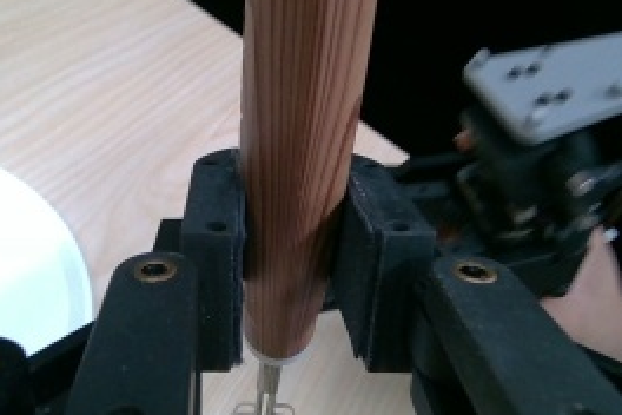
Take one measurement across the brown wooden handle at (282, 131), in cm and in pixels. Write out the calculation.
Actual size ~ 2.0 cm
Edges: (240, 129), (355, 137)
Size in pixels = sqrt((355 - 240)**2 + (137 - 129)**2) = 115 px
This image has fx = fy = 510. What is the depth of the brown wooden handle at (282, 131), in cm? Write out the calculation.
Distance = focal length * actual size / size in pixels = 510 * 2.0 / 115 = 8.9 cm
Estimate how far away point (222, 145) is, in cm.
41.3
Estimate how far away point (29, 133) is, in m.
0.35
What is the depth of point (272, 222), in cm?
9.5
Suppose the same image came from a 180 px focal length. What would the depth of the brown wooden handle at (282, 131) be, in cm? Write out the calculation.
Distance = focal length * actual size / size in pixels = 180 * 2.0 / 115 = 3.1 cm
